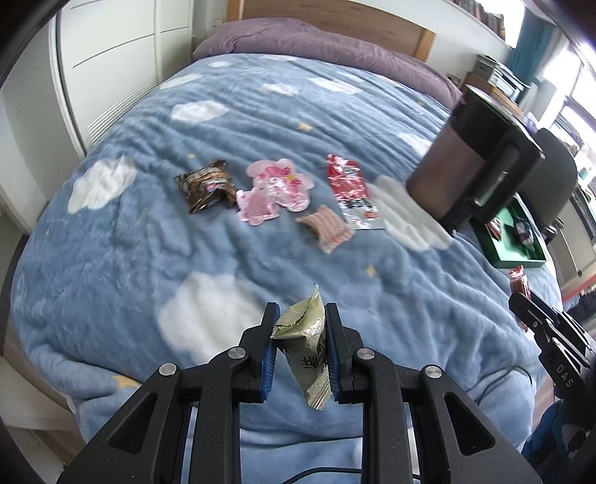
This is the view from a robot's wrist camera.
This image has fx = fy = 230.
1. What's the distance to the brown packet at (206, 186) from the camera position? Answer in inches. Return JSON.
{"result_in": 10.5}
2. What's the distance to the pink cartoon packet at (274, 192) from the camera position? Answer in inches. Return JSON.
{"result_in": 12.2}
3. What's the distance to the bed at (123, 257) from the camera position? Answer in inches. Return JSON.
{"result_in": 9.3}
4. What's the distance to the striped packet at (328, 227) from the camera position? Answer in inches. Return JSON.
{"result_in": 11.0}
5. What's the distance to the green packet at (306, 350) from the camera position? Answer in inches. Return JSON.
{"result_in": 3.6}
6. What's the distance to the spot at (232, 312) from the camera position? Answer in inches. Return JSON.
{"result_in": 9.1}
